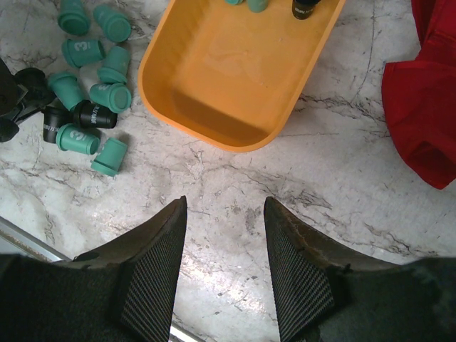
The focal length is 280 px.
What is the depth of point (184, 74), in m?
0.350
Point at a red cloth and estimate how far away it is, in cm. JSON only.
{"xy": [418, 87], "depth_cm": 29.5}
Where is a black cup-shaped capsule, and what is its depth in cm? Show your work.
Location: (89, 114)
Edges: (95, 104), (95, 127)
Apparent span = 127 - 104 = 23 px
Actual span ≈ 2.8 cm
Depth = focal length * actual span / apparent span = 280 * 2.8 / 23 = 34.1 cm
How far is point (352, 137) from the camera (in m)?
0.323
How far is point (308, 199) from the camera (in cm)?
32.7
